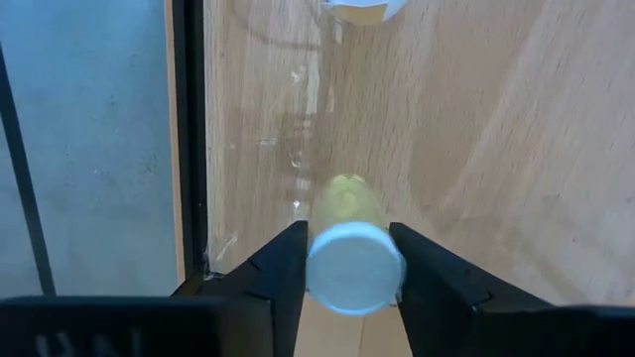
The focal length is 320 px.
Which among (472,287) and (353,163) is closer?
(472,287)

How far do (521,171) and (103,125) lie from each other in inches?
55.28

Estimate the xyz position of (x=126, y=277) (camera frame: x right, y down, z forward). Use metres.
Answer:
(-0.843, 0.417, 1.384)

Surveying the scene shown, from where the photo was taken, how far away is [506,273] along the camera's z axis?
145 millimetres

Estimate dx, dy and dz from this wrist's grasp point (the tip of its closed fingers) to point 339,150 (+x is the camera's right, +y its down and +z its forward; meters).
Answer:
(-0.002, -0.033, 0.031)

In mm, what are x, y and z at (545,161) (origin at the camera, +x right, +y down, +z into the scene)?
(91, -8, 128)

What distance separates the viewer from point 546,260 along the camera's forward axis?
0.140 metres

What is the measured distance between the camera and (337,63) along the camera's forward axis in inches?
5.09

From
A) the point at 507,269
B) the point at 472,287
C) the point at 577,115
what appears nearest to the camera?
the point at 472,287

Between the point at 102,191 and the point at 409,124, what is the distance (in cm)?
146.5

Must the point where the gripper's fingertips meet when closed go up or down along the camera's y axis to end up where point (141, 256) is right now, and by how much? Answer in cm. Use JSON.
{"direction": "down", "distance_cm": 29.5}

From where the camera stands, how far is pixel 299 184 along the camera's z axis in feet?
0.488

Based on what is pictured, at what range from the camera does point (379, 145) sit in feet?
0.449

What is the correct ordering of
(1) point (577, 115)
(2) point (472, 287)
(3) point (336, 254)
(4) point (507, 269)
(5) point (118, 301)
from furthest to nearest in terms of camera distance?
(4) point (507, 269), (1) point (577, 115), (3) point (336, 254), (2) point (472, 287), (5) point (118, 301)

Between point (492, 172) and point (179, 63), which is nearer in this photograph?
point (492, 172)

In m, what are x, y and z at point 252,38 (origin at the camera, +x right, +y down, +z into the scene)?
(-0.028, -0.059, 0.131)

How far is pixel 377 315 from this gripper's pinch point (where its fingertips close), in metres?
0.135

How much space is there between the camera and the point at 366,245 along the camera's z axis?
85 millimetres

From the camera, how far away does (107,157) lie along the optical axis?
1.228 meters

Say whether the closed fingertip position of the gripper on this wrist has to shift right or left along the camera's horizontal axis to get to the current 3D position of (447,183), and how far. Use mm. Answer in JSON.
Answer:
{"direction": "right", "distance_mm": 45}

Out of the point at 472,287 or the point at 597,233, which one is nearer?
the point at 472,287

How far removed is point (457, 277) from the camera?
0.066 meters

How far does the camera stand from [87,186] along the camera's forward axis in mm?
1283

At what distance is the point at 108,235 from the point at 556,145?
1576 millimetres

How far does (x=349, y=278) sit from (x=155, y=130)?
4.096ft

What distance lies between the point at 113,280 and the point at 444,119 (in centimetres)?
166.0

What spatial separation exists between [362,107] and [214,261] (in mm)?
110
